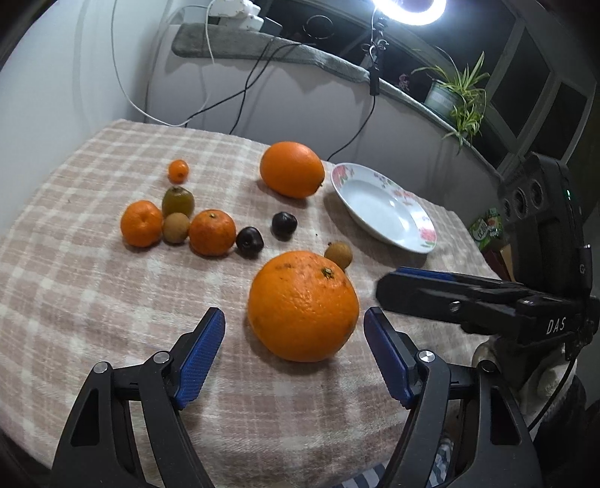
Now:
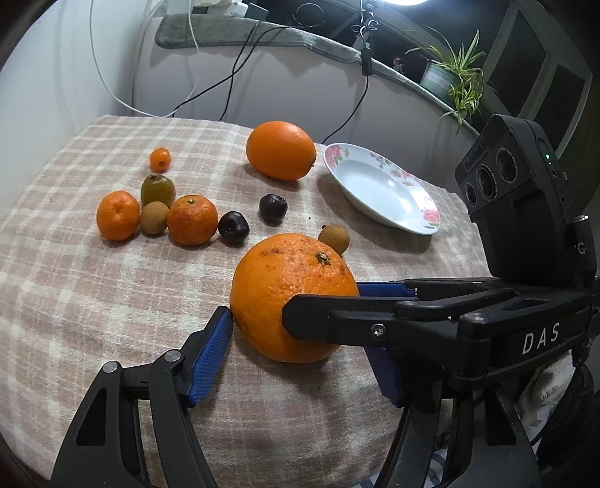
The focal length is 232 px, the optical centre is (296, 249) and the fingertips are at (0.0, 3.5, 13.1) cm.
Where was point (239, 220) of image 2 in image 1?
[256, 235]
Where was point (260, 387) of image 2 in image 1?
[271, 383]
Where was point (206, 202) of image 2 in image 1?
[226, 217]
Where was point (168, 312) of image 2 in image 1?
[190, 315]
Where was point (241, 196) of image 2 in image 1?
[254, 212]
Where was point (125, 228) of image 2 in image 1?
[149, 236]
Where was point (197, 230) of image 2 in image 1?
[218, 243]
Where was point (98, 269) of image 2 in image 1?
[122, 272]
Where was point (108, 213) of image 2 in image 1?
[134, 221]
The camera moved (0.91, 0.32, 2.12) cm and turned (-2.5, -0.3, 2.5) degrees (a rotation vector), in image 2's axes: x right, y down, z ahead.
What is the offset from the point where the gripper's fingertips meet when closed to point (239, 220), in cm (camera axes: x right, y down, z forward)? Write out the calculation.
In image 1: (256, 235)
Lens distortion: small
Corrected for the turn = (256, 235) rotated by (2.5, 0.3, -2.5) degrees = (256, 227)
Shift in x = 256 - 239 = 17 px
Pixels from centre = 256 - 296 = -40 px
Depth = (focal length * move right - pixels from centre * move ahead) / shift = (232 * 0.91 - (-40) * 2.12) / 17 = (211.12 - (-84.8)) / 17 = 295.92 / 17 = 17.4 cm
Right of the camera = (x - centre x) * depth / focal length = (239 - 296) * 17.4 / 232 = -4.3 cm
Down from the camera = (y - centre y) * depth / focal length = (220 - 249) * 17.4 / 232 = -2.2 cm
From the fingertips = (right, down, depth) - fingertips = (-4.3, -2.2, 17.4) - (0.0, 3.5, 13.1) = (-4.3, -5.7, 4.3) cm
Would the fingertips close on that exact spot? no
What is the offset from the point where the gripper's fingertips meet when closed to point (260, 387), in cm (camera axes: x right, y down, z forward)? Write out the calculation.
In image 1: (271, 383)
Lens distortion: too large to triangulate
Depth by eye ≈ 11.3 cm
Right of the camera ≈ -2.0 cm
Down from the camera ≈ 7.8 cm
From the fingertips = (right, down, depth) - fingertips = (-2.0, 7.8, 11.3) - (0.0, 3.5, 13.1) = (-2.0, 4.3, -1.8) cm
Would the fingertips close on that exact spot? no
